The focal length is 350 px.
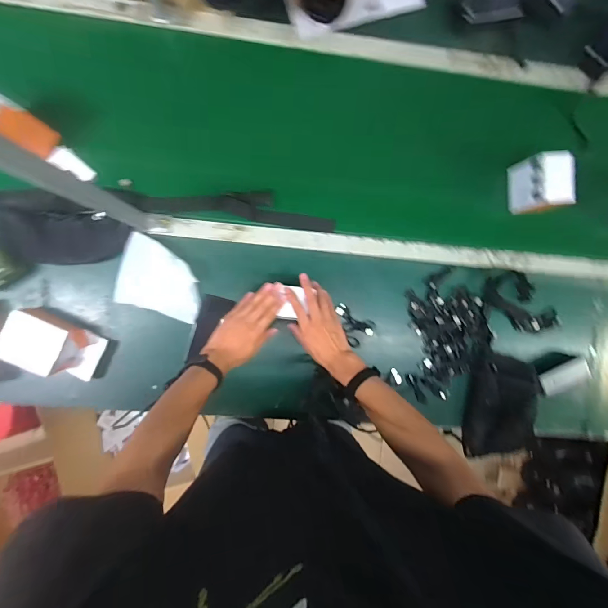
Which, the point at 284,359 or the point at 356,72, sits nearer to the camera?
the point at 284,359

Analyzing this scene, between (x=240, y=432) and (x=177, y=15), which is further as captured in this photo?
(x=177, y=15)

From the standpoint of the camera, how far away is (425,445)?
0.481 metres

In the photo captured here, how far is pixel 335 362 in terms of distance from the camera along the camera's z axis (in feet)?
2.121

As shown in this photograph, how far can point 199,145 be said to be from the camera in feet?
3.943

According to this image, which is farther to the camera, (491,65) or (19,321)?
(491,65)

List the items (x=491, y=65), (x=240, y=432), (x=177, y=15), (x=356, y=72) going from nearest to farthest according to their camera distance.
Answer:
(x=240, y=432) → (x=177, y=15) → (x=491, y=65) → (x=356, y=72)

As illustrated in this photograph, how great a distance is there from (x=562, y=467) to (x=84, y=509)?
56.73 inches

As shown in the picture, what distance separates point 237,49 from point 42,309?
3.051 feet

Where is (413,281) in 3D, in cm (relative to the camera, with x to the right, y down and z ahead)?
(25.0, -5.2, 80.0)

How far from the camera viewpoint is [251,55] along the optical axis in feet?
3.581

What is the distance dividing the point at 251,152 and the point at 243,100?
0.157 metres

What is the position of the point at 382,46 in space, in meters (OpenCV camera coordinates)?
(0.209, -0.682, 0.931)

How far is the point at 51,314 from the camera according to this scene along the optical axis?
738mm

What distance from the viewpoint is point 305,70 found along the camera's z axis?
1.088 meters

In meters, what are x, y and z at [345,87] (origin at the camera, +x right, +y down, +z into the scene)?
(0.126, -0.653, 1.060)

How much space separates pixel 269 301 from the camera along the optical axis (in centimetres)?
66.5

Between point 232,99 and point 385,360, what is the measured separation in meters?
0.951

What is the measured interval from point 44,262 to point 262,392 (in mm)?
540

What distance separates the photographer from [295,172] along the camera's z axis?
1229mm

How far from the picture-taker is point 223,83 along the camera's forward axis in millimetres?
1103

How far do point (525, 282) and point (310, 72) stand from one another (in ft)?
2.870

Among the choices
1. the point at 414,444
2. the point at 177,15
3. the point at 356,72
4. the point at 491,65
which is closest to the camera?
the point at 414,444
